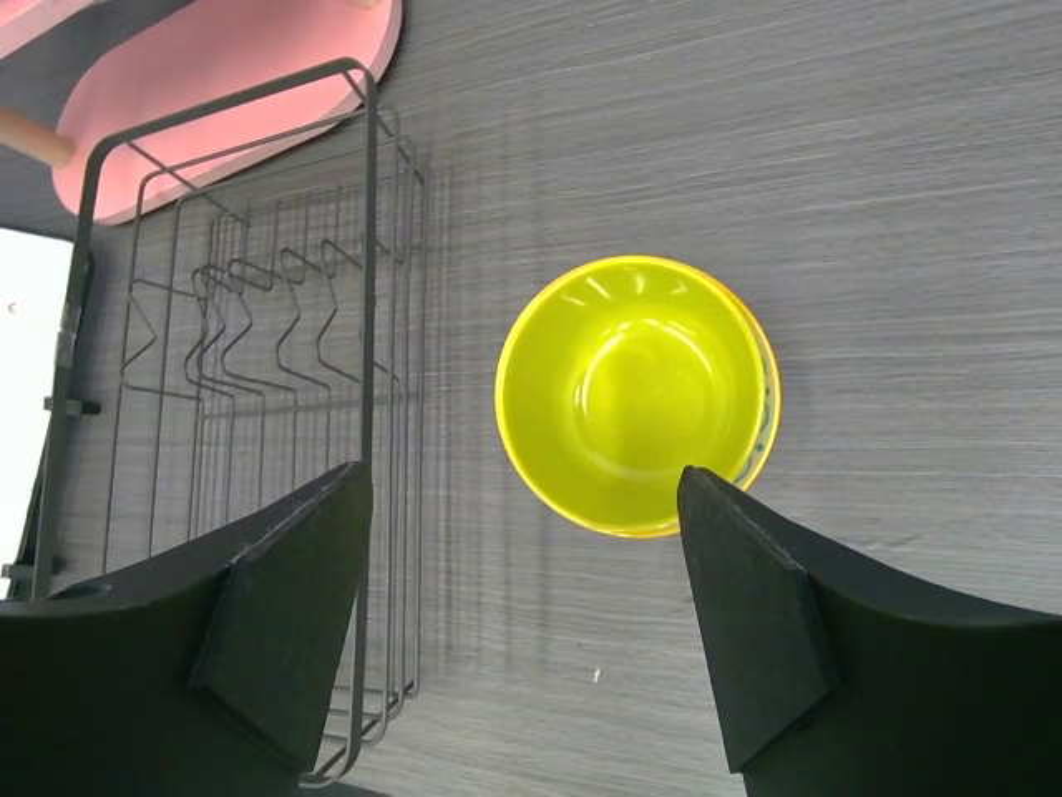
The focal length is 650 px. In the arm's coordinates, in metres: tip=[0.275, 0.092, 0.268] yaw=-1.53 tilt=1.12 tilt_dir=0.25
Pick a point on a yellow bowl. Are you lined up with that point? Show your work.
Yellow bowl: pixel (639, 369)
Going straight down, the gripper lands at: (656, 503)
Error right in the image ~ -0.011 m
Error up in the image ~ 0.065 m
Image right, in the arm's axes = (cos(yaw), sin(yaw)) = (cos(-1.53), sin(-1.53)) = (0.041, -0.999)
Image up, in the arm's axes = (-sin(yaw), cos(yaw)) = (0.999, 0.041)
Move = error right * image right + error up * image up = -0.011 * (0.041, -0.999) + 0.065 * (0.999, 0.041) = (0.064, 0.014) m
New position = tip + move = (0.275, 0.092) + (0.064, 0.014) = (0.339, 0.106) m
Length of the move = sqrt(0.064**2 + 0.014**2) = 0.066 m
Lined up (within 0.02 m)? 0.066 >= 0.02, so no
